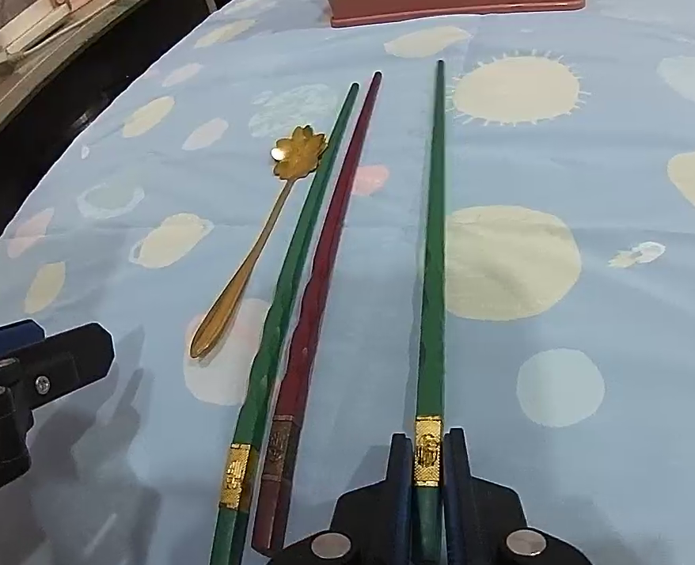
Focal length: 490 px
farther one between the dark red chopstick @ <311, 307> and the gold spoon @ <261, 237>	gold spoon
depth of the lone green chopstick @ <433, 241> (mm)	167
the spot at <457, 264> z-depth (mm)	160
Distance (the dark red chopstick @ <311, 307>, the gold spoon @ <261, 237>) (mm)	50
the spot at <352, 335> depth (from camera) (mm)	154
